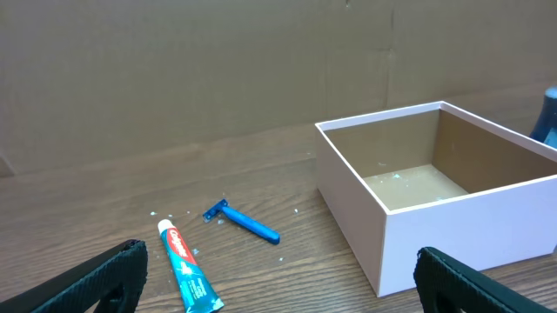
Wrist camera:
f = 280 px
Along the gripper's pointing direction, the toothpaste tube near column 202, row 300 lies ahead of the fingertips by 10.8 cm.
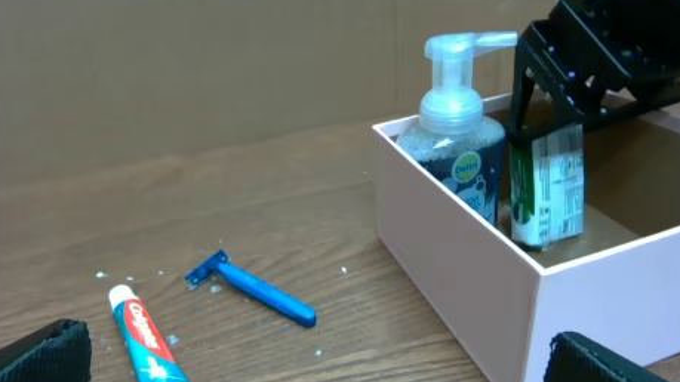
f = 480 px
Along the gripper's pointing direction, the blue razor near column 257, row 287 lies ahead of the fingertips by 21.0 cm.
